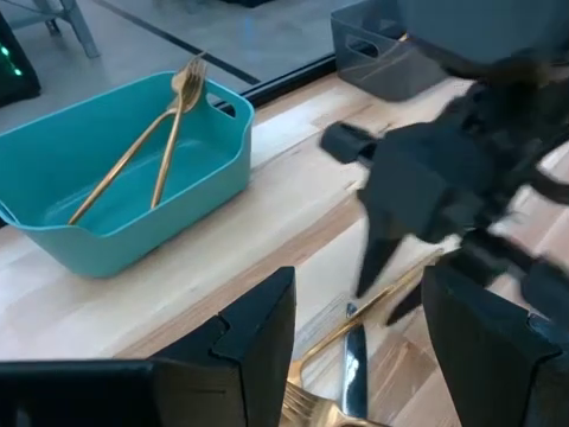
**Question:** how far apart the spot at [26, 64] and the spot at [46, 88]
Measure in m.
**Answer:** 0.14

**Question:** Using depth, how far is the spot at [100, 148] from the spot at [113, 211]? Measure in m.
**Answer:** 0.07

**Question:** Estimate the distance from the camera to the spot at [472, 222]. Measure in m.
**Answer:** 0.16

